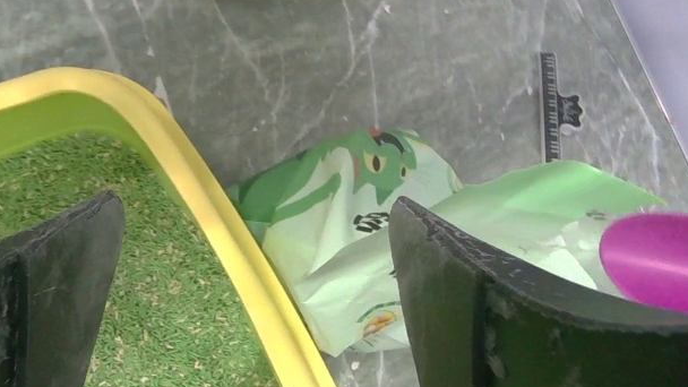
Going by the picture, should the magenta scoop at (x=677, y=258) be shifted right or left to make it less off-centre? left
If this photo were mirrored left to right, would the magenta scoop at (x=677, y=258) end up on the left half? yes
